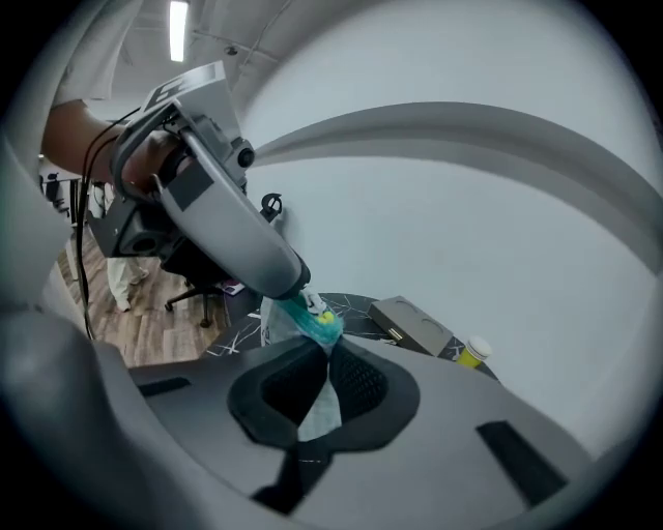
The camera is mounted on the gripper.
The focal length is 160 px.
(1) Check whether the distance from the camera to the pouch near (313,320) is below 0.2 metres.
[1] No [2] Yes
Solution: 2
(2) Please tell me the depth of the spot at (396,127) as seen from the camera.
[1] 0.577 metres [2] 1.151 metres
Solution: 1
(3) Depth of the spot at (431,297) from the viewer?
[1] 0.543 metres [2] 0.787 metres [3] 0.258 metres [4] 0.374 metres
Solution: 1
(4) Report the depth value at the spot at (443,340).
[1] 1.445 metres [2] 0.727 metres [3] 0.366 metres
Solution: 3
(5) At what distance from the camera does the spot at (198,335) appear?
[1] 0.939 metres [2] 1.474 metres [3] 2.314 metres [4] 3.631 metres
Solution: 1
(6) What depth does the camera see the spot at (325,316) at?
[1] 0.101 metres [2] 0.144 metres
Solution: 1
